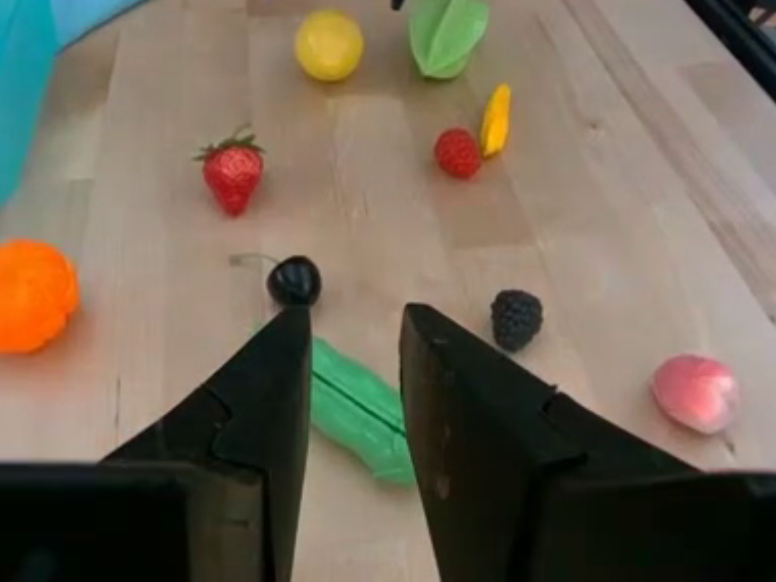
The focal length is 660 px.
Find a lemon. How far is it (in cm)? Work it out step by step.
Location: (329, 41)
Endpoints: (329, 11), (329, 80)
Apparent size = 80 − 11 = 69 px
Real size ≈ 4.2 cm
Depth = focal length × real size ÷ apparent size = 660 × 4.2 ÷ 69 = 40.2 cm
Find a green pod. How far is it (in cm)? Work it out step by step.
Location: (358, 417)
Endpoints: (339, 443), (387, 385)
Apparent size = √((387 − 339)² + (443 − 385)²) = 75 px
Real size ≈ 2.9 cm
Depth = focal length × real size ÷ apparent size = 660 × 2.9 ÷ 75 = 25.5 cm
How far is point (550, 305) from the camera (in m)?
0.310
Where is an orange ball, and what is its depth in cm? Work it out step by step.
Location: (17, 293)
Endpoints: (17, 241), (17, 352)
Apparent size = 352 − 241 = 111 px
Real size ≈ 4.8 cm
Depth = focal length × real size ÷ apparent size = 660 × 4.8 ÷ 111 = 28.5 cm
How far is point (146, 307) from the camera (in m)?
0.315
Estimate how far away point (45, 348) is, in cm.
30.2
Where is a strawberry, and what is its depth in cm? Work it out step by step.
Location: (231, 160)
Endpoints: (221, 141), (250, 197)
Apparent size = √((250 − 221)² + (197 − 141)²) = 63 px
Real size ≈ 3.3 cm
Depth = focal length × real size ÷ apparent size = 660 × 3.3 ÷ 63 = 34.6 cm
